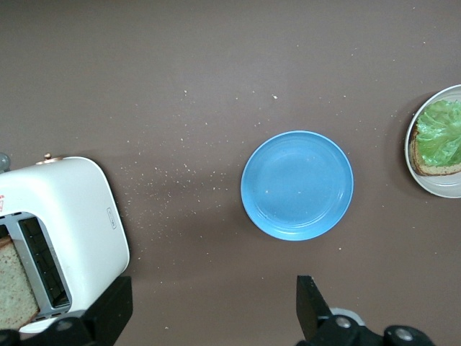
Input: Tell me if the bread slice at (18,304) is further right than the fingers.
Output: nope
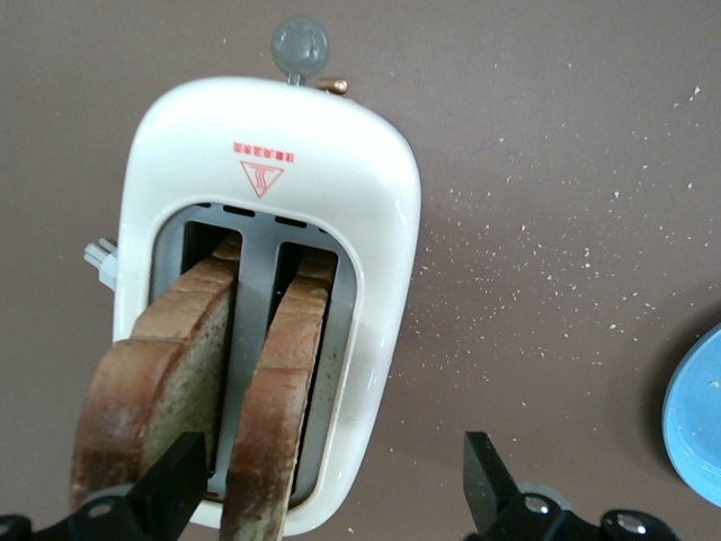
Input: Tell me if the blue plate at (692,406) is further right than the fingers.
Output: yep
